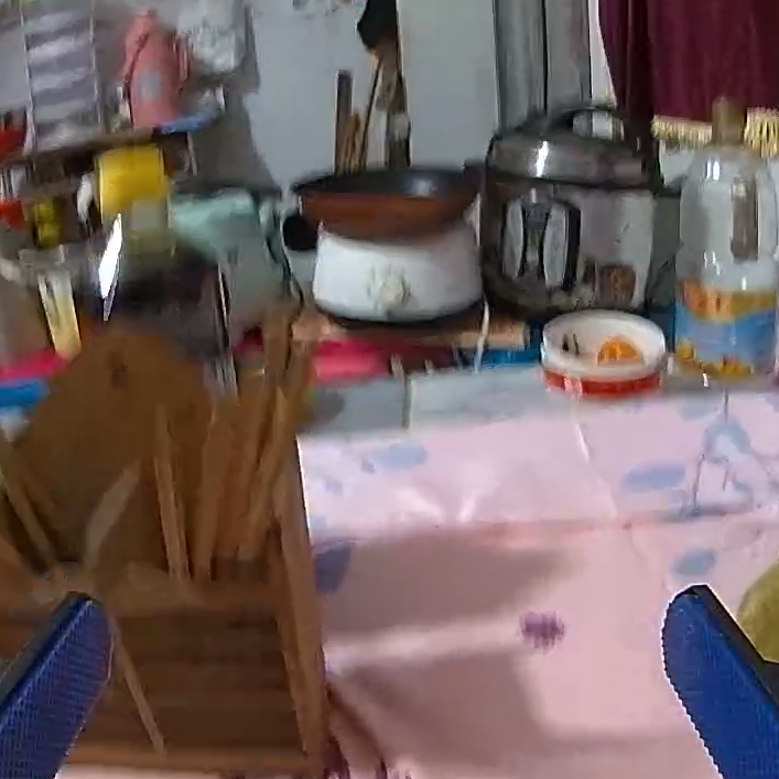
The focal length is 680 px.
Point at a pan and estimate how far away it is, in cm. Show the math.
Pixel: (376, 204)
Endpoints: (299, 206), (473, 201)
Apparent size = sqrt((473 - 299)^2 + (206 - 201)^2) = 174 px
Physical size: about 21.4 cm
Depth = focal length * physical size / apparent size = 680 * 21.4 / 174 = 83.6 cm
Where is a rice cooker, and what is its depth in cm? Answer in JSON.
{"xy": [579, 224], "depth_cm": 79.1}
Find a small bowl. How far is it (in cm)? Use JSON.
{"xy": [572, 363], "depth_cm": 58.4}
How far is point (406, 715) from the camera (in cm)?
30.1
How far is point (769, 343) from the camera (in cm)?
58.9
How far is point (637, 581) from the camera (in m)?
0.376
